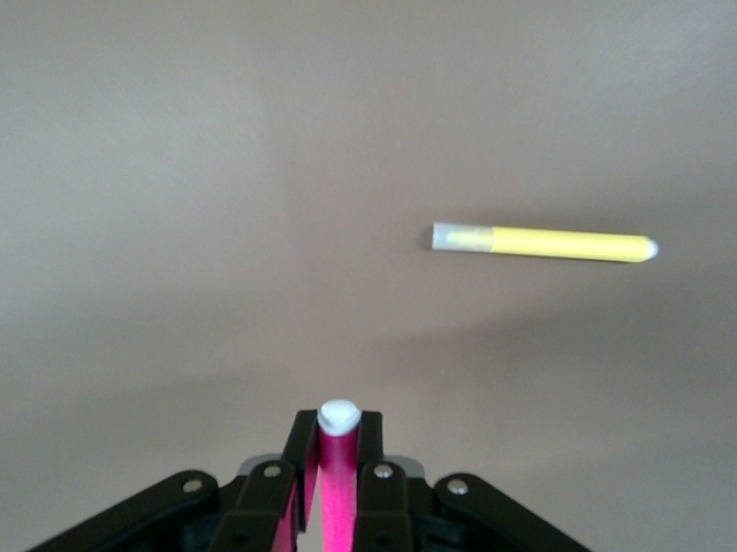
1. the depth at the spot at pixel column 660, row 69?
9.8 in.
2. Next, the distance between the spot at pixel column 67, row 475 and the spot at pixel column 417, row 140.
13.5 in.
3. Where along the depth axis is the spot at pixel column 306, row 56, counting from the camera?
10.1 in.
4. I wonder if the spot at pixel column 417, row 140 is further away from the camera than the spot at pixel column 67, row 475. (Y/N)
N.
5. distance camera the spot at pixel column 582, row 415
11.8 in.
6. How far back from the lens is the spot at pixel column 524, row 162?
10.4 in.
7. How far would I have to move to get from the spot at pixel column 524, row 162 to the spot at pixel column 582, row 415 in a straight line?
6.8 in.
